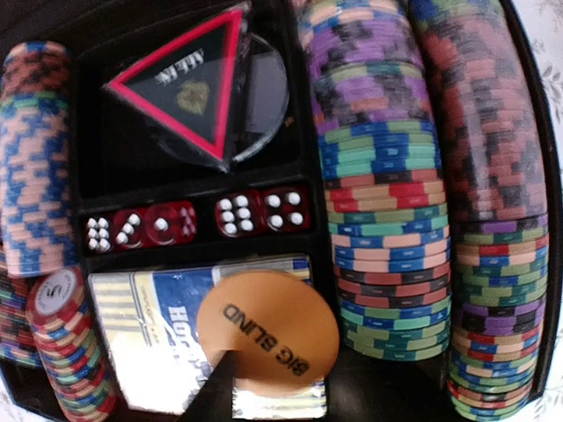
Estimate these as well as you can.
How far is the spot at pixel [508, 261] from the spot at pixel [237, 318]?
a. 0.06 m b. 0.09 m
b
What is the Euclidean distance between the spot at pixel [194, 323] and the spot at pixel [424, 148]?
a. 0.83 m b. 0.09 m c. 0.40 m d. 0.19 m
b
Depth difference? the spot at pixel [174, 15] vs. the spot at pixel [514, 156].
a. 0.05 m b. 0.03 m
b
